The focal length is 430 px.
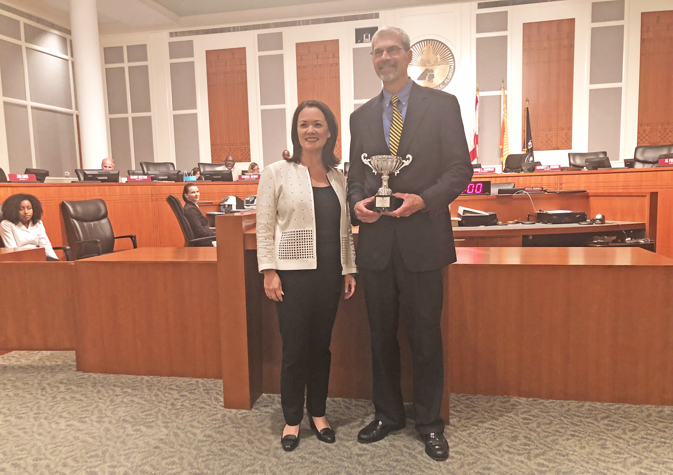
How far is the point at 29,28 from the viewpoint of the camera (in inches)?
321

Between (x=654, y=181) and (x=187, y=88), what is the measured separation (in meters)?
8.50

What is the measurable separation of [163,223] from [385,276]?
4.81m

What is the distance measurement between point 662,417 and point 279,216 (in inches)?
67.3

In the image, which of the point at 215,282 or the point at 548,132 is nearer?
the point at 215,282

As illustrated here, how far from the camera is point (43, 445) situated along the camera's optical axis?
165 cm

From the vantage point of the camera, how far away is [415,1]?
8.30m

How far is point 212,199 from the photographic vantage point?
18.9 feet

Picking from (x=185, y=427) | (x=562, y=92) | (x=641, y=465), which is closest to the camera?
(x=641, y=465)

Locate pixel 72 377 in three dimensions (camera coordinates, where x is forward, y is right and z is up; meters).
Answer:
(2.25, -1.37, -0.73)

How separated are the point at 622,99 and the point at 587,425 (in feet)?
27.0

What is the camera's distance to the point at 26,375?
7.57ft

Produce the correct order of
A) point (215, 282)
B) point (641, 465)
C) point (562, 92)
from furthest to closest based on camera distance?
1. point (562, 92)
2. point (215, 282)
3. point (641, 465)

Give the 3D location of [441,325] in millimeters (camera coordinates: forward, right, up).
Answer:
(1707, 413, -348)

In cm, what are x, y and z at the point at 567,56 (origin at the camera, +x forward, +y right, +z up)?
(805, 430, 337)

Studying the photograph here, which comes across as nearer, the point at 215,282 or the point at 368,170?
the point at 368,170

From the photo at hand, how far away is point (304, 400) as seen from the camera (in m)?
1.71

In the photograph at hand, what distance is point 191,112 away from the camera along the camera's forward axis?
9312 mm

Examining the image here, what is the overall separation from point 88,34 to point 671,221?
9368 millimetres

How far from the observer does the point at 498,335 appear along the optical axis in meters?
1.88

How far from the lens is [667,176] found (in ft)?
14.1

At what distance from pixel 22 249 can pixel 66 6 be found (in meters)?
7.96
